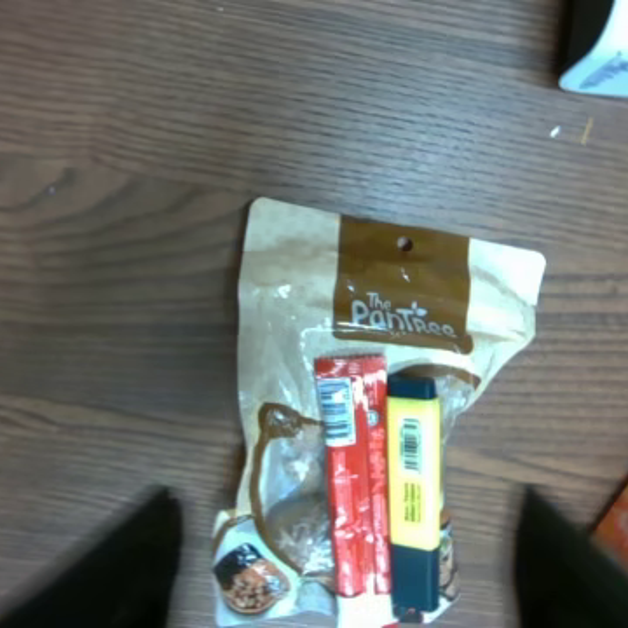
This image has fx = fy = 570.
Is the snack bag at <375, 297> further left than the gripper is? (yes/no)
no
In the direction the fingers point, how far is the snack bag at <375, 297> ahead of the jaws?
It's 0.172 metres.
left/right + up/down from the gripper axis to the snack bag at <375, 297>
It's 0.019 metres right and 0.038 metres down.
